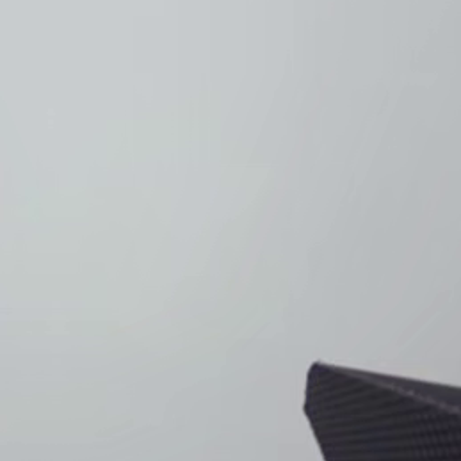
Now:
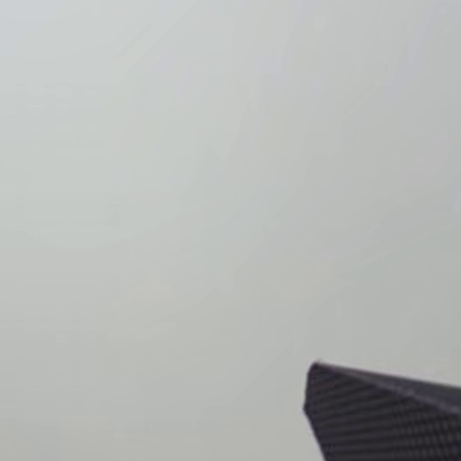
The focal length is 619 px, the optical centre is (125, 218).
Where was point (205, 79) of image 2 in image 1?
[207, 239]
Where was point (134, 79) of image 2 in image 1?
[125, 221]
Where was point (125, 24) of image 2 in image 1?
[123, 148]
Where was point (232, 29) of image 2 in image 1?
[247, 181]
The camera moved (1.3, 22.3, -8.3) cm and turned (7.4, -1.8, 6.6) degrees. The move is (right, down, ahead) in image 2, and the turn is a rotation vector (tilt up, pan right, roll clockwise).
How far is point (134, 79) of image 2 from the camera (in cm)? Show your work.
In image 1: (125, 221)
Lens distortion: small
Without the rotation = (125, 221) rotated by (-7.4, 1.8, -6.6) degrees = (150, 300)
Parallax in y = 300 - 79 = 221 px
Pixels from centre = 300 - 218 = 82 px
Depth = (focal length * move down - pixels from centre * move ahead) / parallax = (619 * 22.3 - 82 * (-8.3)) / 221 = (13803.7 - (-680.6)) / 221 = 14484.3 / 221 = 65.5 cm
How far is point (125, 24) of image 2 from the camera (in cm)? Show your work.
In image 1: (123, 148)
Lens distortion: too large to triangulate
Depth ~ 65.5 cm
